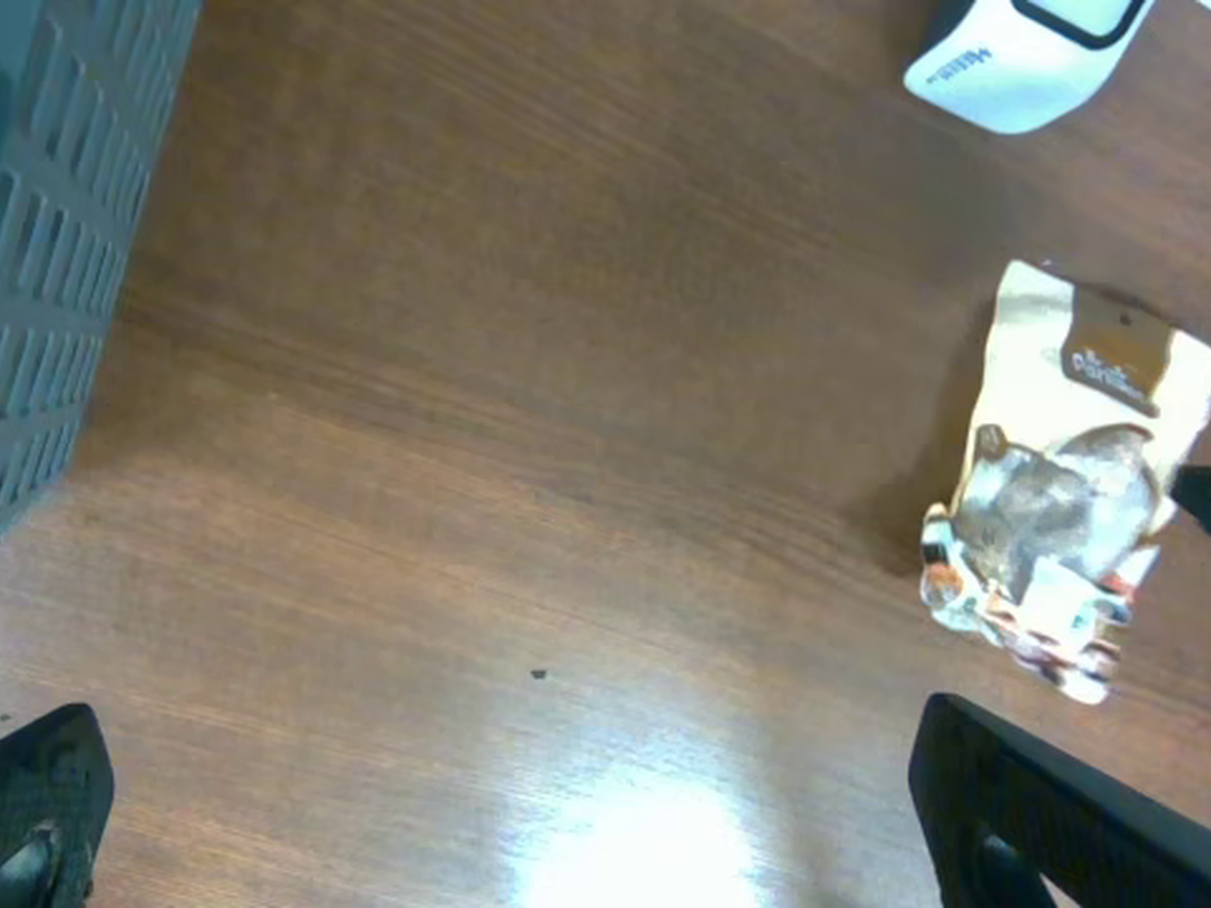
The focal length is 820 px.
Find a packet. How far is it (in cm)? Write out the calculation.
Pixel: (1096, 404)
Edges: (996, 643), (1123, 302)
Size in pixels = sqrt((1123 - 996)^2 + (643 - 302)^2) = 364 px
Physical size ≈ 22.9 cm
Depth = focal length * physical size / size in pixels = 820 * 22.9 / 364 = 51.6 cm
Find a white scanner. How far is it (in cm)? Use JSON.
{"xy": [1023, 54], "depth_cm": 41.8}
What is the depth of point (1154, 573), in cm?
53.3
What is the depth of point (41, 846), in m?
0.082
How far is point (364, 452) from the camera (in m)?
0.423
